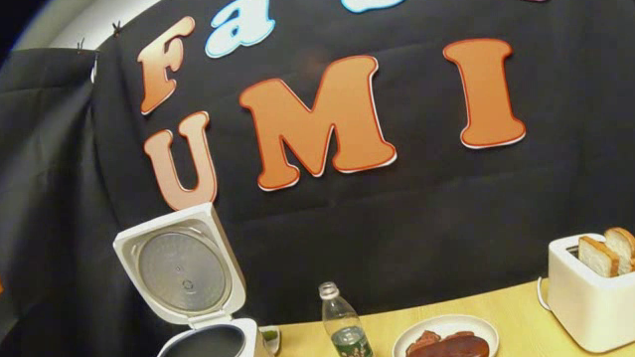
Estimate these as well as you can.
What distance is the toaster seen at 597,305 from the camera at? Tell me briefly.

From the lens, the toaster seen at 597,305 is about 26.8 centimetres away.

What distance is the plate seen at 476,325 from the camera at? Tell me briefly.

From the lens, the plate seen at 476,325 is about 47.9 centimetres away.

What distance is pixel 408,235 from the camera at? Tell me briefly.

From the lens, pixel 408,235 is about 74.1 centimetres away.

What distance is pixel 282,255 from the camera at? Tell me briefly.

From the lens, pixel 282,255 is about 84.4 centimetres away.

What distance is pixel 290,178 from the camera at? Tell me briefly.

From the lens, pixel 290,178 is about 80.7 centimetres away.

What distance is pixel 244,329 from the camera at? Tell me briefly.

From the lens, pixel 244,329 is about 51.2 centimetres away.

